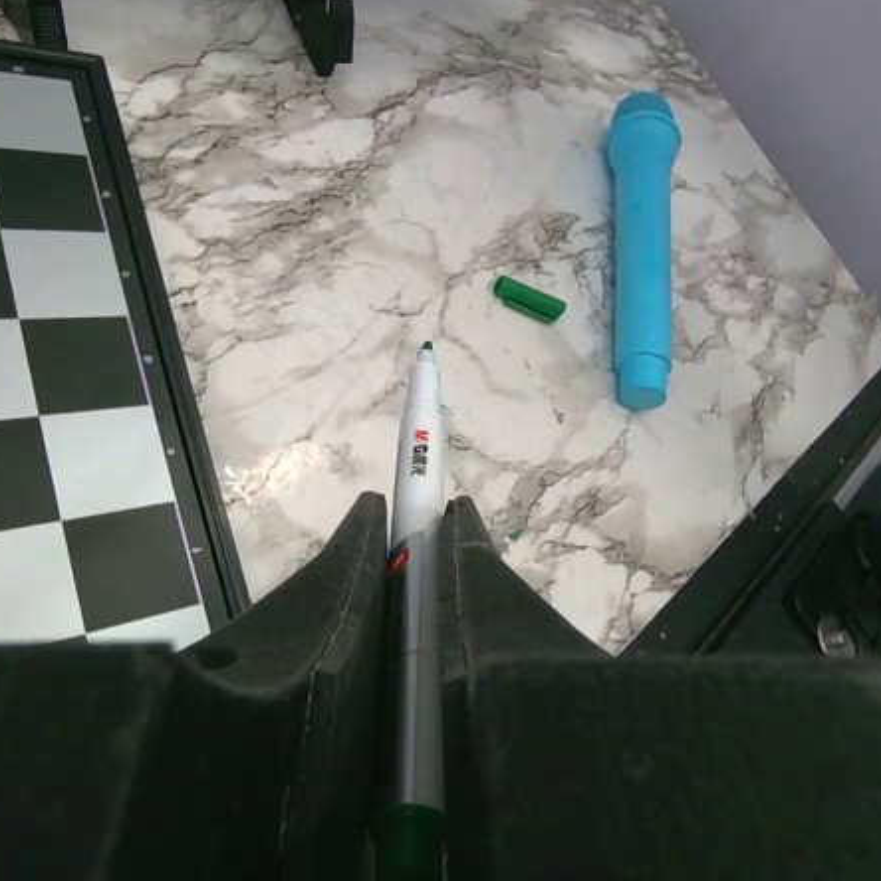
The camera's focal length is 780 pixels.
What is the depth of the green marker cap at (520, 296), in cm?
44.4
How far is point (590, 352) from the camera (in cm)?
43.9
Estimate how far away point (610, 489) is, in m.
0.403
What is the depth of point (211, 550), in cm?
25.8
